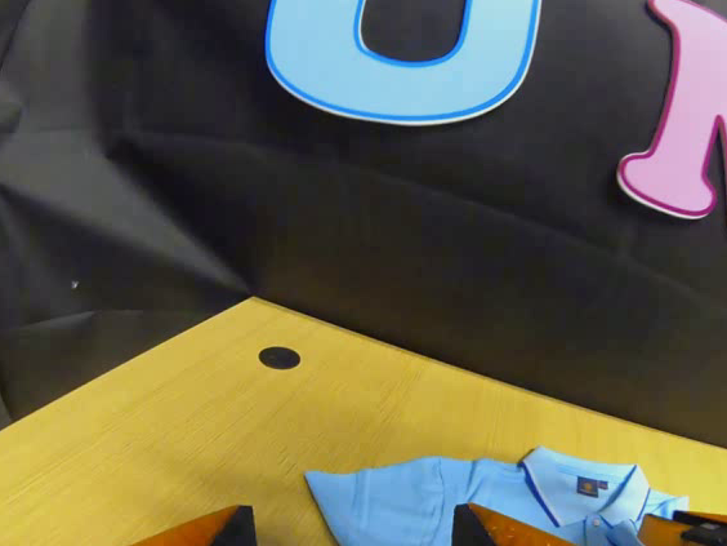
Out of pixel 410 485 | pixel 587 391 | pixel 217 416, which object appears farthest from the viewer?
pixel 587 391

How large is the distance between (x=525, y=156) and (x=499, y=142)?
1.21 inches

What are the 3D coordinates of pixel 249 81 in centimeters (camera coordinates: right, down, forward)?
(-13.7, -27.3, 44.8)

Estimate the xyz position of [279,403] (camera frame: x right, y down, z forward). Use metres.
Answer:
(-0.092, 0.158, 0.417)

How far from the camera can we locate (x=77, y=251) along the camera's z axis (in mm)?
532

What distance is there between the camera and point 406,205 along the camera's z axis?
46.3cm

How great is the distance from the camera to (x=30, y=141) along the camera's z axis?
0.450 meters

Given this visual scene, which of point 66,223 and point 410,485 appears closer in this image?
point 410,485

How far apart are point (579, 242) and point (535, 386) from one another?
248mm

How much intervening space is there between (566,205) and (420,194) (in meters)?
0.159

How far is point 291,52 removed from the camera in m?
0.412

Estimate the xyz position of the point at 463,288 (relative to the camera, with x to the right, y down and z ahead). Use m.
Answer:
(0.122, 0.019, 0.491)

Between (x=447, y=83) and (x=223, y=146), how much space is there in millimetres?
295

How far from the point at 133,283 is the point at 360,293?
0.361 metres

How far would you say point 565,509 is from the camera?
0.988ft

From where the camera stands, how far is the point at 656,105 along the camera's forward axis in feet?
1.015

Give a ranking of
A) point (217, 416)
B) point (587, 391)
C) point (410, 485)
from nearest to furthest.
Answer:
point (410, 485)
point (217, 416)
point (587, 391)

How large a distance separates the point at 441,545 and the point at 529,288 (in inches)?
12.87

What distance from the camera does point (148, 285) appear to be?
594mm

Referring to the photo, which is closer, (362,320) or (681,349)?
(681,349)

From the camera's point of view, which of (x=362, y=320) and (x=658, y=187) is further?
(x=362, y=320)

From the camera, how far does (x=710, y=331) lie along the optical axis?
370mm

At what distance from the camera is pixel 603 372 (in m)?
0.461
